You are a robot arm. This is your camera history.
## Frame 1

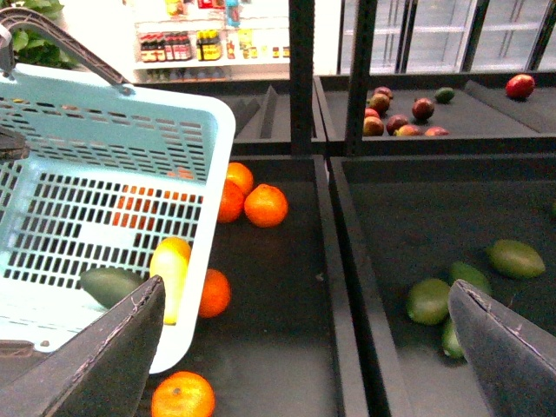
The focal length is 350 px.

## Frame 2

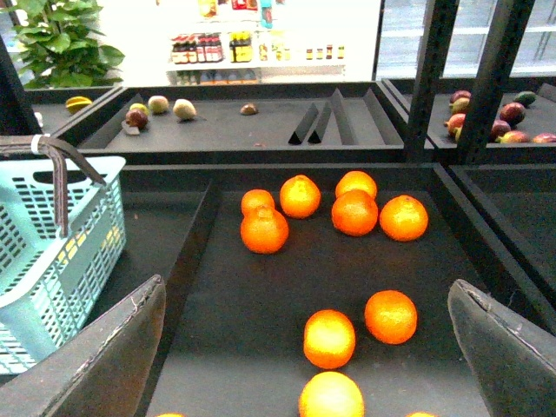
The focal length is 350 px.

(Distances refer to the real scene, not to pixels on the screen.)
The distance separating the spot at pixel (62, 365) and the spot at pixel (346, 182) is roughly 79 centimeters.
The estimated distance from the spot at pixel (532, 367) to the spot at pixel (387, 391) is 46 centimeters.
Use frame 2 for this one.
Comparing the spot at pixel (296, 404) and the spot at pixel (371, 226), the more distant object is the spot at pixel (371, 226).
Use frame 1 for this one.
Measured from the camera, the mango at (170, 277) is 47 centimeters away.
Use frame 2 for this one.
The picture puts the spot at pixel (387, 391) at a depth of 47 centimeters.
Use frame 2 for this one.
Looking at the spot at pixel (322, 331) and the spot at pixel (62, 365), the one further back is the spot at pixel (322, 331).
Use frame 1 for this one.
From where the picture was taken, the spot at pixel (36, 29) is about 31 centimeters away.
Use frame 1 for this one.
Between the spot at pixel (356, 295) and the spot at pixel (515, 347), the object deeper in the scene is the spot at pixel (356, 295).
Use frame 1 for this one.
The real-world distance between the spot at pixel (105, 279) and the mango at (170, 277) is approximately 9 centimeters.
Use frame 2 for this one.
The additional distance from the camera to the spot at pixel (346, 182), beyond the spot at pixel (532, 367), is 76 centimeters.
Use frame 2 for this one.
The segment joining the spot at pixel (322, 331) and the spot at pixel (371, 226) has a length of 31 centimeters.
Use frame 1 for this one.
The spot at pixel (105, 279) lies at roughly 46 centimeters from the camera.
